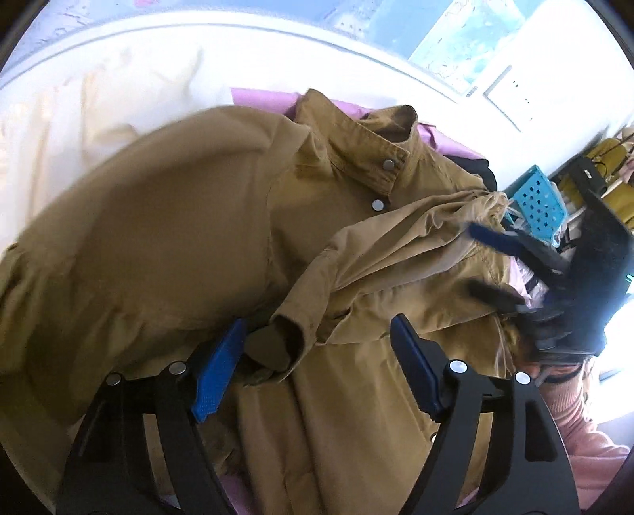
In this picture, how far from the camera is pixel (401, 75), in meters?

0.258 m

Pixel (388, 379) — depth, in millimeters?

187 mm

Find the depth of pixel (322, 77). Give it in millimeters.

244 mm

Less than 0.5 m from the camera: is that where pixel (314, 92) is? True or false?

True

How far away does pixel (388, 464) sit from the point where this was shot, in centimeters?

14.4 cm

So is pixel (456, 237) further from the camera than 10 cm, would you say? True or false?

True

